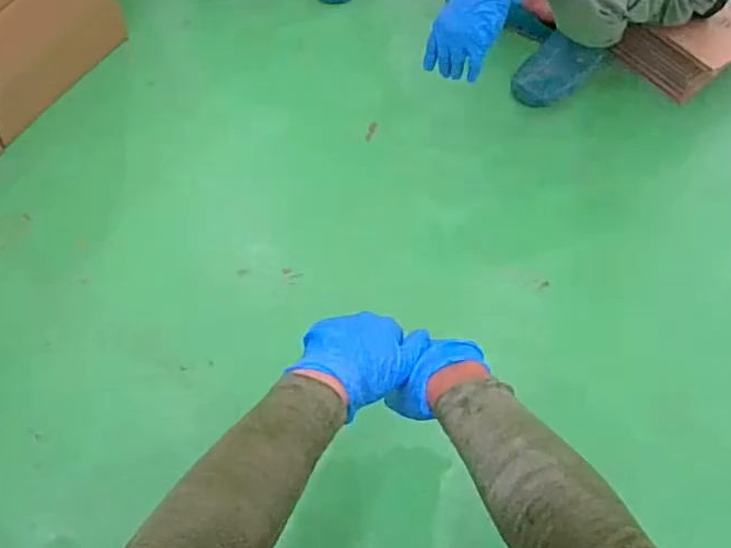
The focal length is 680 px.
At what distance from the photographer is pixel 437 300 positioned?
39.44 inches

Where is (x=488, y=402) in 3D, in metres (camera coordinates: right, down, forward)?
(0.092, 0.096, 0.499)

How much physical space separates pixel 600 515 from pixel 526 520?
5.2 centimetres

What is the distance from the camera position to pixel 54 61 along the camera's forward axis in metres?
1.150

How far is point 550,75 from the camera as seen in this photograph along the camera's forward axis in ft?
3.784

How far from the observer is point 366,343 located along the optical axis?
59.3 centimetres

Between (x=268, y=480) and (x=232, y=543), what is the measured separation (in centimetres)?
5.4

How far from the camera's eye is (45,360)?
91.8 cm

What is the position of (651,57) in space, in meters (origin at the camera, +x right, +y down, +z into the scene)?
(0.537, -0.396, 1.147)

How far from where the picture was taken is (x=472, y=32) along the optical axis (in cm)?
85.5

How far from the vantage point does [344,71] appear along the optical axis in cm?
125.3

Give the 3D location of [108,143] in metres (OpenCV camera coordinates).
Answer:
(-0.460, -0.231, 1.147)

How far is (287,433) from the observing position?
17.61 inches

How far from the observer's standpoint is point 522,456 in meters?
0.431
